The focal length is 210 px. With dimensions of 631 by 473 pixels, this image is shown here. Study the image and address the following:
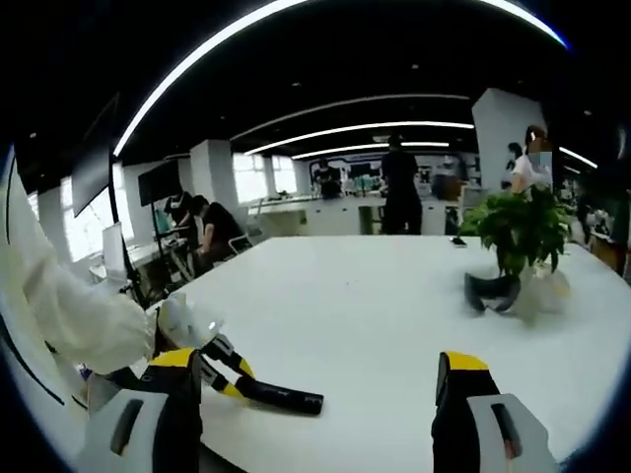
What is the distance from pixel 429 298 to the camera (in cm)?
50.8

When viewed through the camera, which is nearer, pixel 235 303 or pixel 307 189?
pixel 235 303

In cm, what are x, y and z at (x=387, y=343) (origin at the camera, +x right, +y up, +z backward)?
(14.7, -19.1, -38.6)

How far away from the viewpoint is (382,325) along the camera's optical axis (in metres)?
0.443

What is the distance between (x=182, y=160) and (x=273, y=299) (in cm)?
425.0

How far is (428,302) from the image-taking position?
49.3cm

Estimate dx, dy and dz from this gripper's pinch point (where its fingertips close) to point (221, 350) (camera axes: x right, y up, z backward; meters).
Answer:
(-0.159, -0.097, -0.142)

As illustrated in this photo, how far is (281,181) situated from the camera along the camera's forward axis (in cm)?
435.8

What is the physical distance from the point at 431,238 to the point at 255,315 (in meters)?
0.901

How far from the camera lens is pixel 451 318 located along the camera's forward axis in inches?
16.10

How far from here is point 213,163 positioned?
3.100 m

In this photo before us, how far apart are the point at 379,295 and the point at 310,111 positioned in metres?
3.518

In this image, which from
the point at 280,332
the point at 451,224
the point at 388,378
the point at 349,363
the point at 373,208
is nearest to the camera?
the point at 388,378

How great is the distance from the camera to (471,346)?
311mm

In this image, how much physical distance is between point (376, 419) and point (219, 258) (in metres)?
2.092

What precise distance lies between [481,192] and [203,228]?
324.4cm

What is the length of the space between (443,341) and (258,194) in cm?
437.4

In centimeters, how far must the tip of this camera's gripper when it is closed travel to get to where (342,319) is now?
37.9

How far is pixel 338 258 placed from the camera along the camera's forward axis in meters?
0.865

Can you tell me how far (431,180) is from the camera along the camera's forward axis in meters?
2.677

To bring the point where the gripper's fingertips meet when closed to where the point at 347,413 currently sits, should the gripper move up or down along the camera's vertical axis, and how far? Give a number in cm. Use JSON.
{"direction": "down", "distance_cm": 19.4}

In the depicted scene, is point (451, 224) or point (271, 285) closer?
point (271, 285)

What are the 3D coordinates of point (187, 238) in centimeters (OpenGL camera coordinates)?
(-142.7, 13.9, -197.6)

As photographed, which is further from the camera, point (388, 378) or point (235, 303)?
point (235, 303)

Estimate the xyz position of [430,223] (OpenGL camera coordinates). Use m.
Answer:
(1.402, 0.352, -2.297)

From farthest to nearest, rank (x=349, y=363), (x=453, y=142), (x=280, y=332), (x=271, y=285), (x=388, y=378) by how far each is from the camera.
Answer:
(x=453, y=142) > (x=271, y=285) > (x=280, y=332) > (x=349, y=363) > (x=388, y=378)

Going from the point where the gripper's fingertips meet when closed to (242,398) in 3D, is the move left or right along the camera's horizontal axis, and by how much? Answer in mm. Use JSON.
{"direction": "left", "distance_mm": 143}
